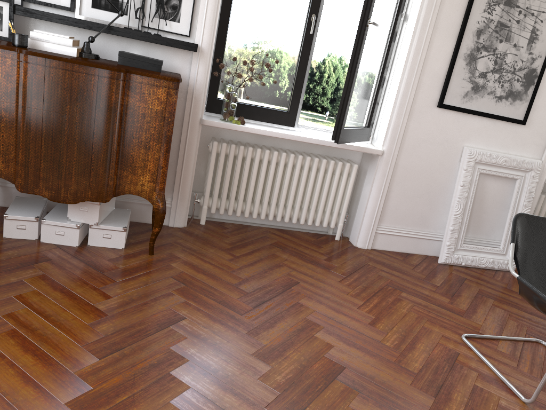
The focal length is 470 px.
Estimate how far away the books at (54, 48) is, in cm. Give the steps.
Opposite edges: (28, 43), (79, 52)
True size ≈ 32.8 cm
Size in pixels = √((79 - 28)² + (52 - 43)²) = 52 px
Depth = focal length × true size / size in pixels = 470 × 32.8 / 52 = 296.5 cm
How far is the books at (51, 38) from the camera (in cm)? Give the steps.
Opposite edges: (29, 33), (79, 43)
True size ≈ 31.9 cm
Size in pixels = √((79 - 29)² + (43 - 33)²) = 51 px
Depth = focal length × true size / size in pixels = 470 × 31.9 / 51 = 294.0 cm
